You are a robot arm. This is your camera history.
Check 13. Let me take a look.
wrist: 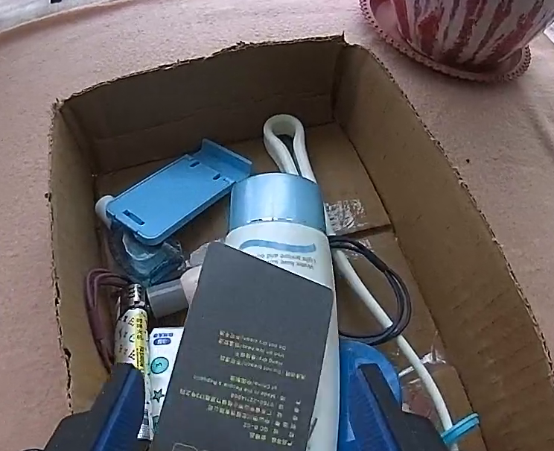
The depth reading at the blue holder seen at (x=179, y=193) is 9.0 inches.
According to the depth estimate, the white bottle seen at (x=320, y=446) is 5.6 inches from the camera.
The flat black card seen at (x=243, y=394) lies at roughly 5.7 inches from the camera.
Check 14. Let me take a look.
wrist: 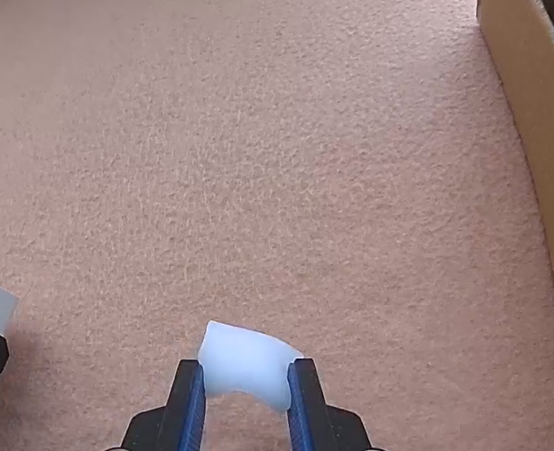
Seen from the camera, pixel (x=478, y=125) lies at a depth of 7.5 inches.
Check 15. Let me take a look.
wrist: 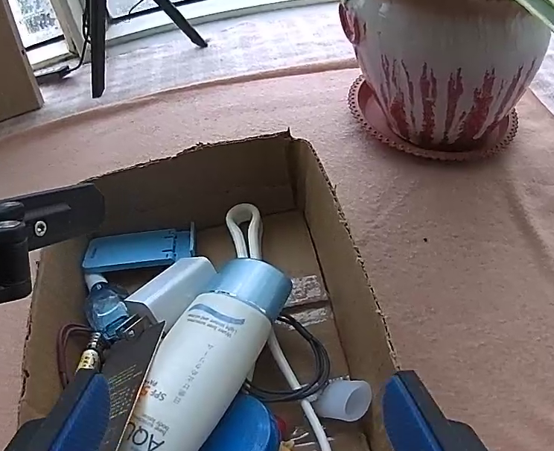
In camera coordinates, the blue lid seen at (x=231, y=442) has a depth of 7.2 inches.
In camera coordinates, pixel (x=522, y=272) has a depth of 10.8 inches.
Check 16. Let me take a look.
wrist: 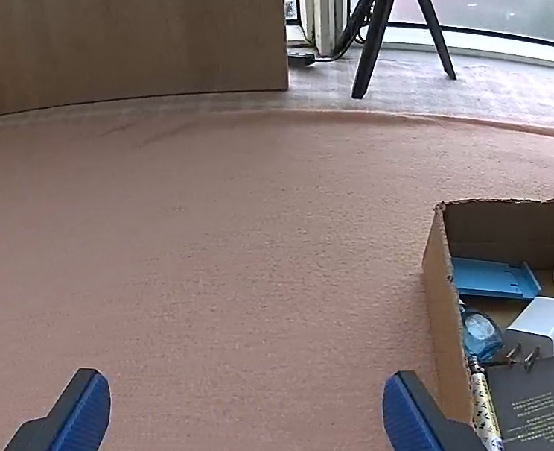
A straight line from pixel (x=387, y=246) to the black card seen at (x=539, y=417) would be 7.0 inches long.
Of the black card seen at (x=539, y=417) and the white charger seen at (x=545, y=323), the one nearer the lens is the black card.
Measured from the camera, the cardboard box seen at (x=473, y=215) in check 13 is 7.3 inches away.
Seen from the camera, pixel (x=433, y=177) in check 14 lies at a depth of 7.2 inches.
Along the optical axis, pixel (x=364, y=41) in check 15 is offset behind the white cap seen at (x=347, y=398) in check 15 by 3.6 inches.
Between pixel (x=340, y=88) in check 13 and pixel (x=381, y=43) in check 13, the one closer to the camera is pixel (x=340, y=88) in check 13.
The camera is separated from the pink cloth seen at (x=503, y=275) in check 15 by 10.8 inches.
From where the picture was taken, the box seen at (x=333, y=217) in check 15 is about 9.8 inches away.
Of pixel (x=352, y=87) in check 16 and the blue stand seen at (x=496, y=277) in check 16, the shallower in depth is the blue stand seen at (x=496, y=277) in check 16.
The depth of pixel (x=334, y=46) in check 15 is 19.7 inches.
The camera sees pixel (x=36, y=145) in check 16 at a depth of 18.9 inches.
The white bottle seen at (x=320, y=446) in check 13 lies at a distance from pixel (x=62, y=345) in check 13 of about 3.8 inches.
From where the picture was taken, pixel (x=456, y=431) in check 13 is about 6.2 inches away.
